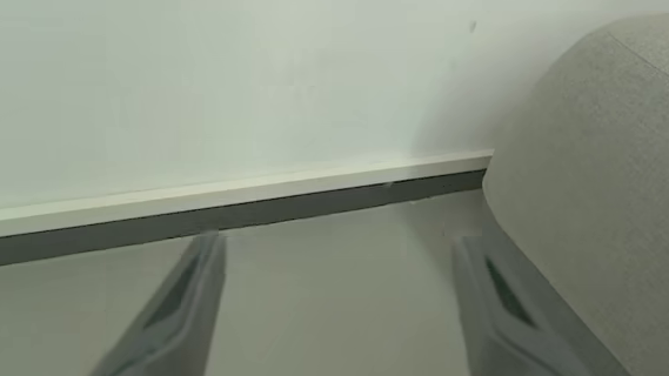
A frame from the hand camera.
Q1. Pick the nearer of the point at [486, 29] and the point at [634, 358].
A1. The point at [634, 358]

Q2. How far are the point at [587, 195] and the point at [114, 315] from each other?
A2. 17.8 inches

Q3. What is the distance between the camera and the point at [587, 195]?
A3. 19.7 inches

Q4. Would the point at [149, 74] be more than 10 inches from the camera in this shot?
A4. Yes

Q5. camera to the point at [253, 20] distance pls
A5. 20.4 inches

